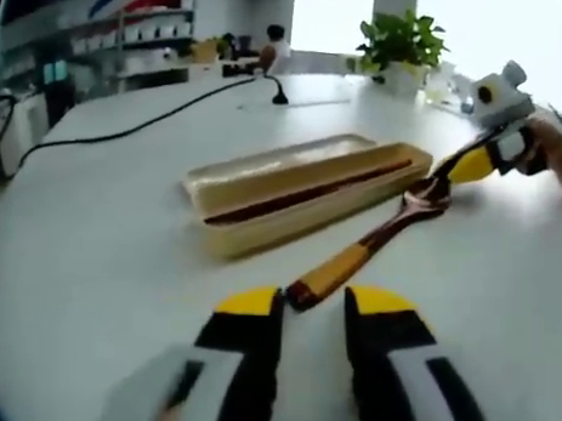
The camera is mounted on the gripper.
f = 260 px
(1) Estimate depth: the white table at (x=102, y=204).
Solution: 19.1 centimeters.
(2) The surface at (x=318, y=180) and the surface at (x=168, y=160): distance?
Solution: 17.2 centimeters.
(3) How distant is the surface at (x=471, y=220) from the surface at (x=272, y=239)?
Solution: 17.5 centimeters.
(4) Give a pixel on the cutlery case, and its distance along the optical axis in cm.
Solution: (x=296, y=193), 19.6 centimeters
